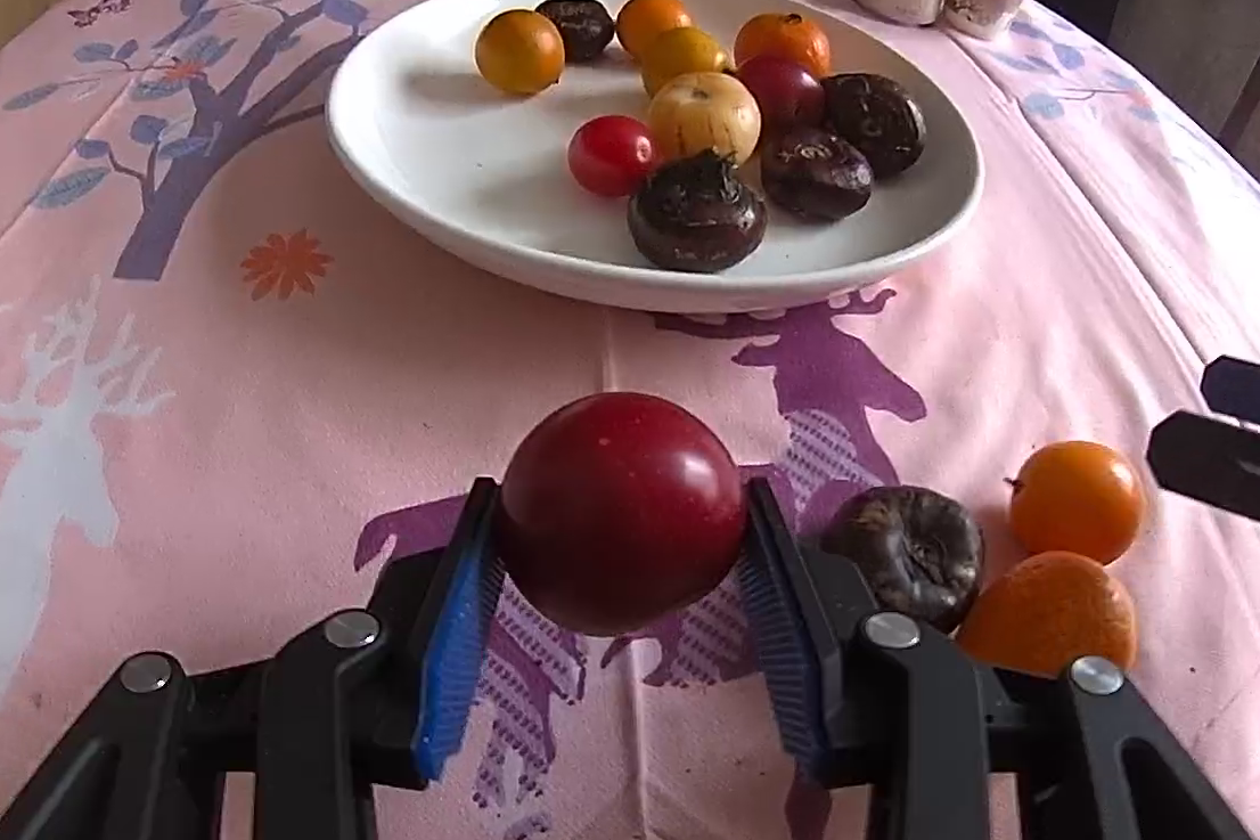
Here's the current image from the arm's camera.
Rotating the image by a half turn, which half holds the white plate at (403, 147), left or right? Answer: Right.
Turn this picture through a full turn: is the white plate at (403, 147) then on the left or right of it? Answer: Left.
